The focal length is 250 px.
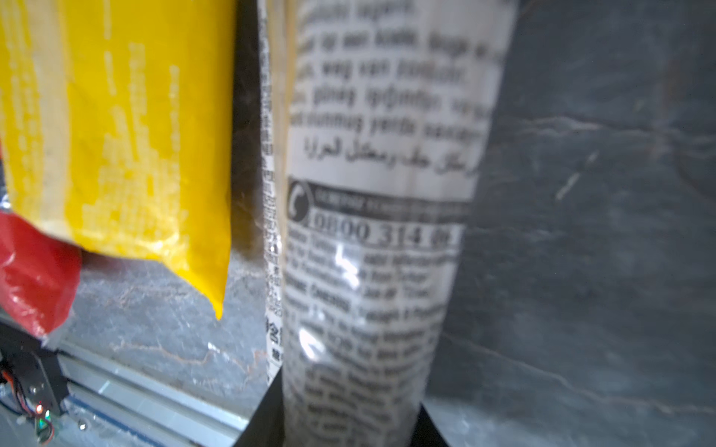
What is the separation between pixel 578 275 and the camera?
0.074 metres

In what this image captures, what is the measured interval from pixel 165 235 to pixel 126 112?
3.7 cm

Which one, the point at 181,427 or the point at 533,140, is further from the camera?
the point at 181,427

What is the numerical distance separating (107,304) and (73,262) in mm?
54

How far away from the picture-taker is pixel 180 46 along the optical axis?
71mm

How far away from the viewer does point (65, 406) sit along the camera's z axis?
0.771 feet

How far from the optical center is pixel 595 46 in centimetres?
6.0

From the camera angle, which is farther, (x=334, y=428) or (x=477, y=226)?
(x=477, y=226)

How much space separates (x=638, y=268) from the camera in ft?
0.226

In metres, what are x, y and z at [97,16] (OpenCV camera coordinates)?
(-0.068, -0.053, 0.069)

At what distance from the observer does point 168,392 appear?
0.174 meters

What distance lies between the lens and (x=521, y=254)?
7.8 cm

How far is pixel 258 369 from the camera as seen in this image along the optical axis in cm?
13.5

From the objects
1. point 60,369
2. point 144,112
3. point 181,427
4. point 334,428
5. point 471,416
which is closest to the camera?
point 334,428

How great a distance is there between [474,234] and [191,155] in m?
0.094

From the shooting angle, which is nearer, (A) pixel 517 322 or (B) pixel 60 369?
(A) pixel 517 322

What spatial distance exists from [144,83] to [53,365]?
298 mm

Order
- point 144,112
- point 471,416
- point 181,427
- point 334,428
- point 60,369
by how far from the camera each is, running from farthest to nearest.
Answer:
point 60,369, point 181,427, point 471,416, point 144,112, point 334,428

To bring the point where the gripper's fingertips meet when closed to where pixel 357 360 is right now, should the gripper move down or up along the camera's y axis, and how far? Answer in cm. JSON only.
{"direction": "up", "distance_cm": 2.7}

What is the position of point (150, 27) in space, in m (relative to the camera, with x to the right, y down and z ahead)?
(-0.053, -0.050, 0.068)

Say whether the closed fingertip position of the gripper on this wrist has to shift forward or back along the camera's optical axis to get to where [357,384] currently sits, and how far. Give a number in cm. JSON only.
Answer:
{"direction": "back", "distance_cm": 4.7}

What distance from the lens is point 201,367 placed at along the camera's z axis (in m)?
0.153

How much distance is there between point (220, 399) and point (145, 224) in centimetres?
12.3

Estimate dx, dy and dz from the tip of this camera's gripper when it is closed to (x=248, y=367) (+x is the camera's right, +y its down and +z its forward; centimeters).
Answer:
(-5.3, 2.3, 4.2)

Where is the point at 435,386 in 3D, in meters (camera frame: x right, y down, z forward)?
(0.036, 0.061, 0.100)

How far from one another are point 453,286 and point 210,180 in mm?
90

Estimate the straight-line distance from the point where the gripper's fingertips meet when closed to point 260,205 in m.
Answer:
0.069
